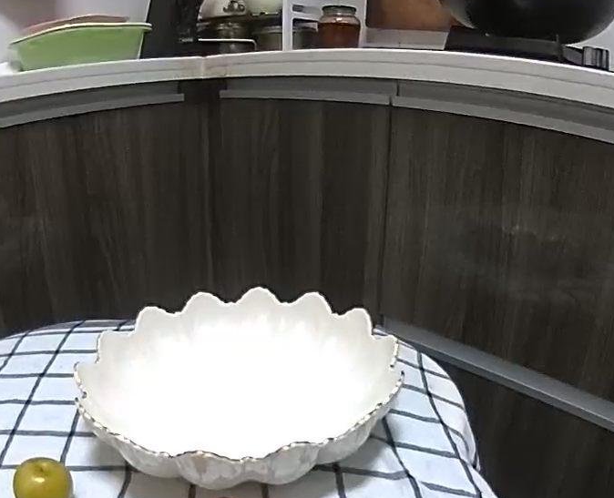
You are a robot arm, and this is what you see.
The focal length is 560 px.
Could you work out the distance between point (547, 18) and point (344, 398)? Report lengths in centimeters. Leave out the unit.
65.3
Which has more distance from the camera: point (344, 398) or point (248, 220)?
point (248, 220)
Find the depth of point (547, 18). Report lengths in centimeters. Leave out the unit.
75.7
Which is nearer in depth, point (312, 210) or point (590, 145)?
point (590, 145)
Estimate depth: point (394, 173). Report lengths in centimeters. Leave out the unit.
75.7
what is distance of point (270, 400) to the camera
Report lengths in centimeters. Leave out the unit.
51.6
